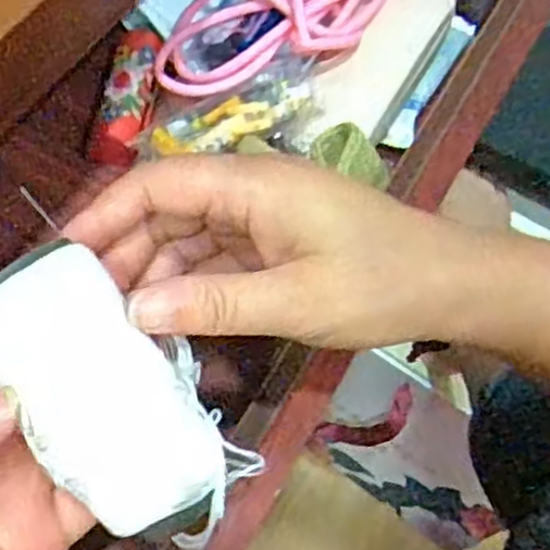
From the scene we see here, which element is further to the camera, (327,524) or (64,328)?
(327,524)

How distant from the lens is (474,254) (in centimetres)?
28.1

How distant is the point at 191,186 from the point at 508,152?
22.73 inches

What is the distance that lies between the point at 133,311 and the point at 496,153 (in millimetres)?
610

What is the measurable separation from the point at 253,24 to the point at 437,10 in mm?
122

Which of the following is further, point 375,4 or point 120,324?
point 375,4

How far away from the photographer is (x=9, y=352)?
256 millimetres

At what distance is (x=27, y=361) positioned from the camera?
25.8 centimetres

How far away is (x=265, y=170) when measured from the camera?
269mm

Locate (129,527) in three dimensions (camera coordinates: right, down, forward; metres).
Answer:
(-0.047, 0.081, 0.251)

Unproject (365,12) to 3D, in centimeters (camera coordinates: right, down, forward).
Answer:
(5.7, -16.9, 50.8)

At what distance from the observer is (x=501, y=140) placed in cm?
78.9

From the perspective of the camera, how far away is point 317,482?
100.1 centimetres

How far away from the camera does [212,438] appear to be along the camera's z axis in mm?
264

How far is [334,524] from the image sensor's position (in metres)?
0.99

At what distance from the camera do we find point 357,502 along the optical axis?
3.264 feet

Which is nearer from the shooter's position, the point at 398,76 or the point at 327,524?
the point at 398,76

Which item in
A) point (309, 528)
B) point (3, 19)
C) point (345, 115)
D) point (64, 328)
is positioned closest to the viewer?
point (64, 328)

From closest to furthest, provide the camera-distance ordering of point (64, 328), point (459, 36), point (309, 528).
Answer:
point (64, 328), point (459, 36), point (309, 528)

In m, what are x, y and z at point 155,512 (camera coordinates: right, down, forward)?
(-0.038, 0.075, 0.249)

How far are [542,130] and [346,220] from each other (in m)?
0.56

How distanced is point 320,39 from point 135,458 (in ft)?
1.02

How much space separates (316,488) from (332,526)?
47 mm
